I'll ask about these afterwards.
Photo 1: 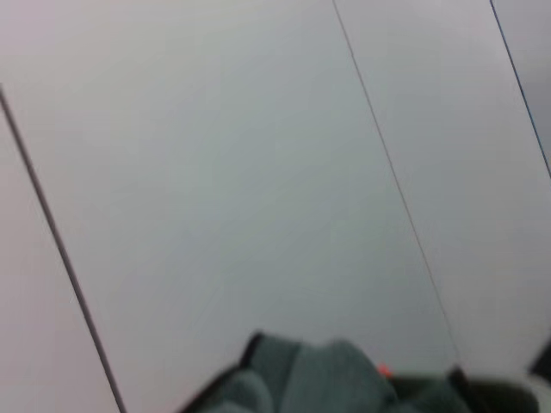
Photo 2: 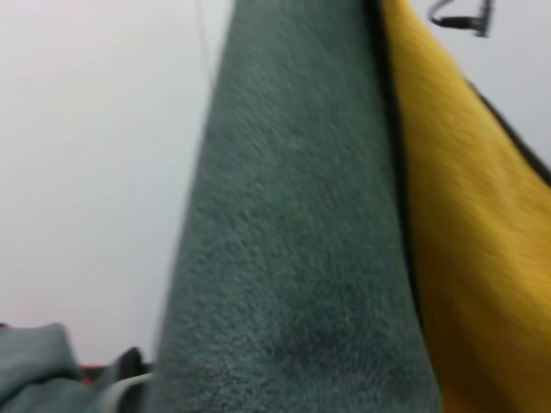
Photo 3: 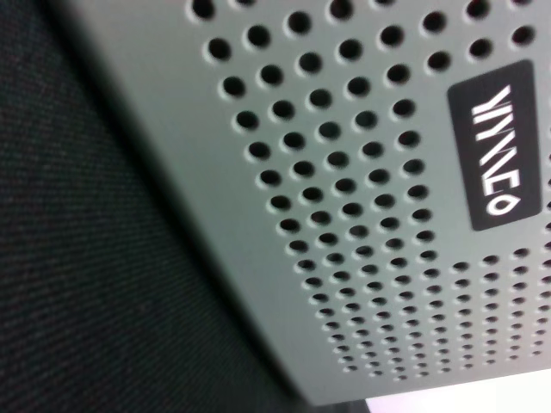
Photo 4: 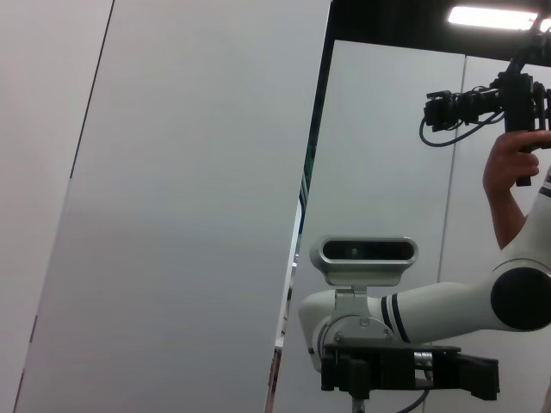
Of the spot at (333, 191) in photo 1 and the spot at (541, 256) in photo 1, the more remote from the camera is the spot at (541, 256) in photo 1.
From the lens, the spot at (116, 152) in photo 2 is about 515 mm away.
